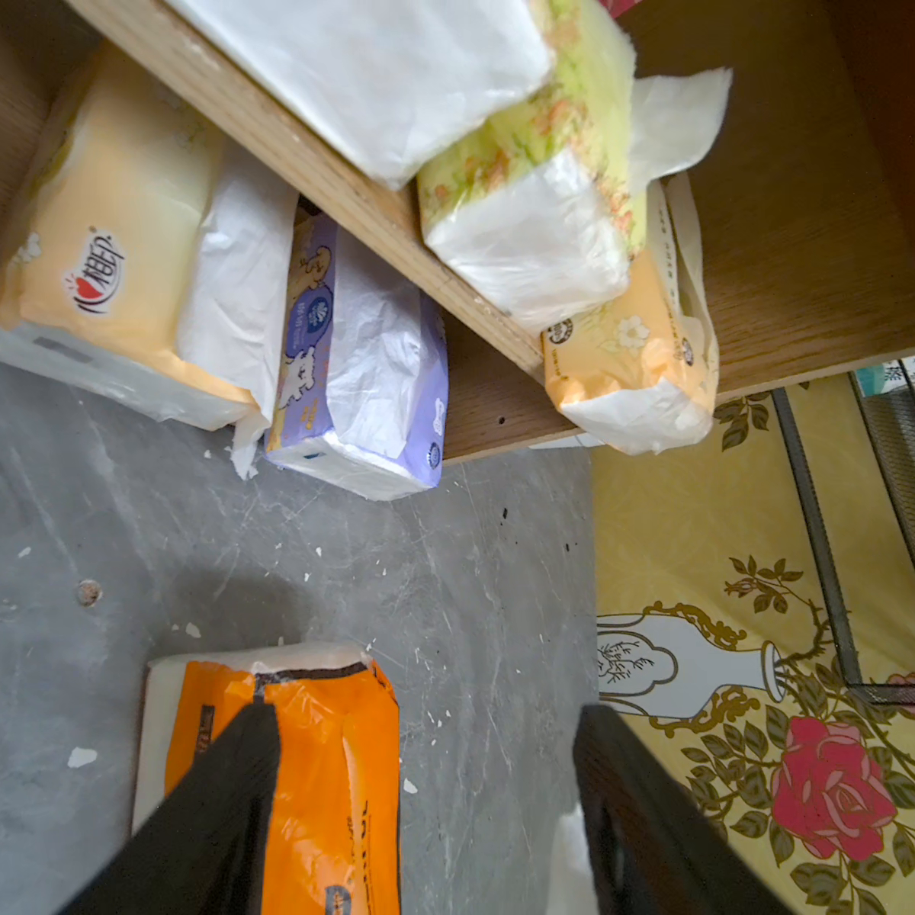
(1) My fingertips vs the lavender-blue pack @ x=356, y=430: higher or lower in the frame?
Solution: lower
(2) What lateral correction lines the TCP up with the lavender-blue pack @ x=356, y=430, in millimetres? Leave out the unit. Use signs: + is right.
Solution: -29
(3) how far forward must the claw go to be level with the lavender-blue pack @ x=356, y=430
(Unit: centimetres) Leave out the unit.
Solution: 15.4
